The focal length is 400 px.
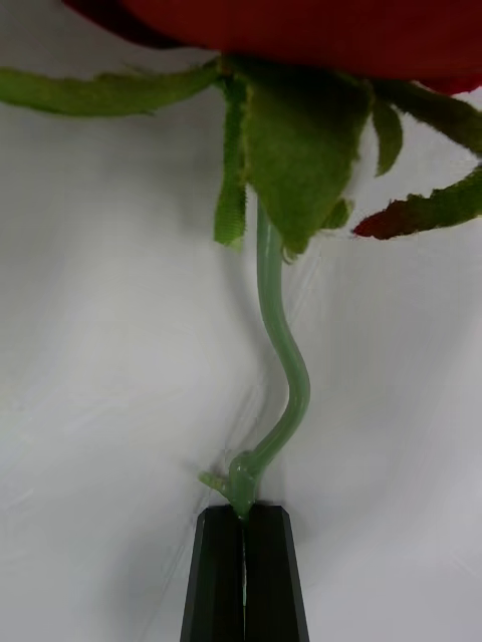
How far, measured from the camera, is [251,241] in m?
0.080

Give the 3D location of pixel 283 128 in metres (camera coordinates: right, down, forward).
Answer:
(0.008, -0.034, 0.069)

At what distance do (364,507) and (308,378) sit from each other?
4.0 cm

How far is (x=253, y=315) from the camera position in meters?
0.086

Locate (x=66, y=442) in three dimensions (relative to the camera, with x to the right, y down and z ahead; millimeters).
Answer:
(-40, 29, 93)

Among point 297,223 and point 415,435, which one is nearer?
point 297,223

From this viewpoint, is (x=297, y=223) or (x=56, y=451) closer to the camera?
(x=297, y=223)

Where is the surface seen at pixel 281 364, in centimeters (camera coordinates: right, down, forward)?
(1.0, 1.0, 8.9)

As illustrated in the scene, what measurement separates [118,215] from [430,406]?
0.269ft

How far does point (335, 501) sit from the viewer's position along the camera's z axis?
10.0cm

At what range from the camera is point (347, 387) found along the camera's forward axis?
0.091 metres

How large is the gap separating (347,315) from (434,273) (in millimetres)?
20

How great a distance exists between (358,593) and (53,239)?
4.79 inches

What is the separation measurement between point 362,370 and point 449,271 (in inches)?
1.11

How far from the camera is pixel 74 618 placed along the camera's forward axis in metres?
0.110

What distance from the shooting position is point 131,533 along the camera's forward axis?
0.102 metres

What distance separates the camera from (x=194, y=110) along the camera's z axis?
0.073 metres

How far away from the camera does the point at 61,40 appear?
7.1 cm

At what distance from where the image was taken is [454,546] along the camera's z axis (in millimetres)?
106

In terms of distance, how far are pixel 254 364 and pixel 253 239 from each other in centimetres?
2.8
